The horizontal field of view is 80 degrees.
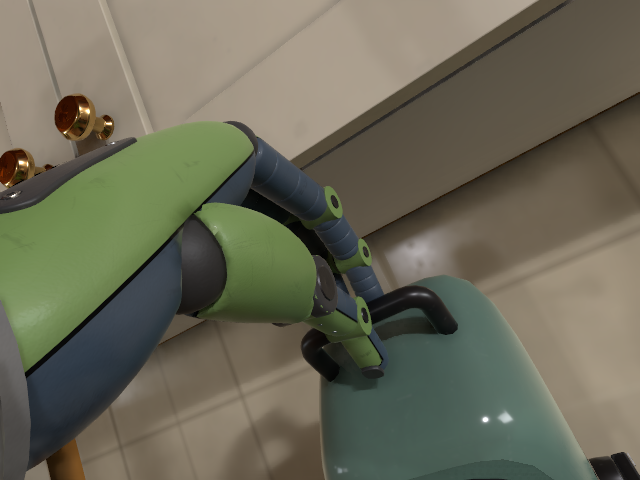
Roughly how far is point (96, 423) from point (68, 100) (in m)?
0.706

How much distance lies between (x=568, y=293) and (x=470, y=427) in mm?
377

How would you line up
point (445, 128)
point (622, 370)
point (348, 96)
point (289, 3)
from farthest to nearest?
point (622, 370) → point (445, 128) → point (289, 3) → point (348, 96)

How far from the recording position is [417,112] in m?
0.242

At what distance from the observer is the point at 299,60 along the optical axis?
235mm

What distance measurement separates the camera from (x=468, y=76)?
0.741 feet

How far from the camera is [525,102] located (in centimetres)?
30.8

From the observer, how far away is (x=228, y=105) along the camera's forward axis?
0.254m

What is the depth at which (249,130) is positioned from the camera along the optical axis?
129mm

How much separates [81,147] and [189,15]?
0.442 feet

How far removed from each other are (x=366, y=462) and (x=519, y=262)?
386mm

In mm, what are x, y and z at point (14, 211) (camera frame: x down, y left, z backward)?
(-5, 49, -61)

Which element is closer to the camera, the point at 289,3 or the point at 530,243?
the point at 289,3

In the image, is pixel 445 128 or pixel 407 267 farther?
pixel 407 267

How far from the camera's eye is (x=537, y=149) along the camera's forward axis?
47.5cm

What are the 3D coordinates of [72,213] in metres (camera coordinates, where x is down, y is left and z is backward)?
(-0.004, 0.040, -0.062)

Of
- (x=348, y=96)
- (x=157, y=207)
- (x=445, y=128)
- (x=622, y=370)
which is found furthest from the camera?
(x=622, y=370)

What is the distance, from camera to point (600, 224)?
44.5 cm

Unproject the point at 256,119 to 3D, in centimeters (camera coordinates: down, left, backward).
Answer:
(-7.7, 4.1, -24.5)

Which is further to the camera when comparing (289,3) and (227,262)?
(289,3)

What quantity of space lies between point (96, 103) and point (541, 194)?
18.95 inches

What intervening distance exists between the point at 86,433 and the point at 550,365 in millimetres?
824

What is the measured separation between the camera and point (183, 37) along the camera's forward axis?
284 millimetres
